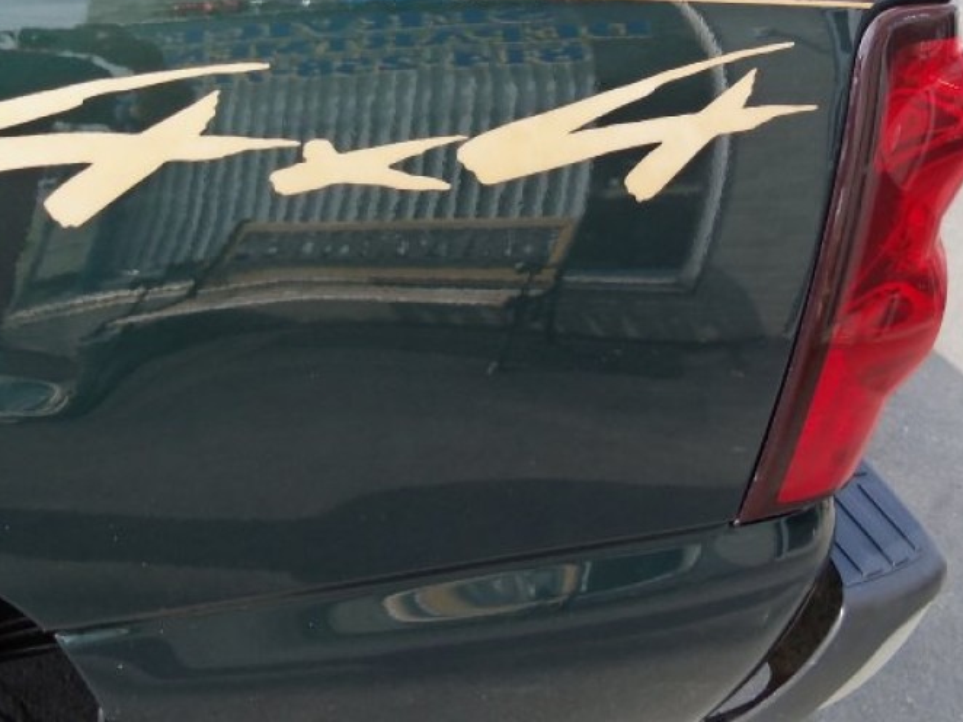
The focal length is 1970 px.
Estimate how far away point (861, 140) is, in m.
1.738
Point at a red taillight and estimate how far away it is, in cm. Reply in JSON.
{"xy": [874, 256], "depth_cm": 175.7}
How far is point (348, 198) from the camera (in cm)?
169.2
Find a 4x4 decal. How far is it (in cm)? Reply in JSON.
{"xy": [319, 162], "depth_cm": 168.6}
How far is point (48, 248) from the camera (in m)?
1.670
